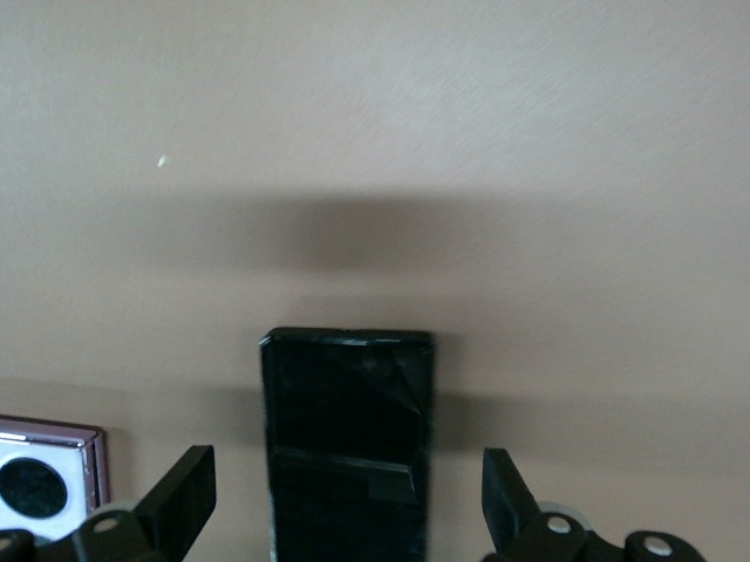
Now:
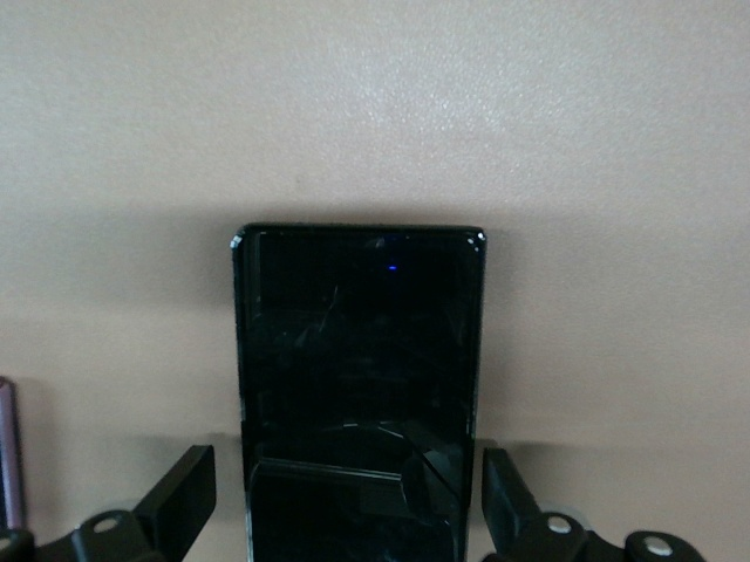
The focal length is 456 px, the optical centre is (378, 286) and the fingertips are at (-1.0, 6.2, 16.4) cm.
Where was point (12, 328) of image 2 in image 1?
[104, 395]
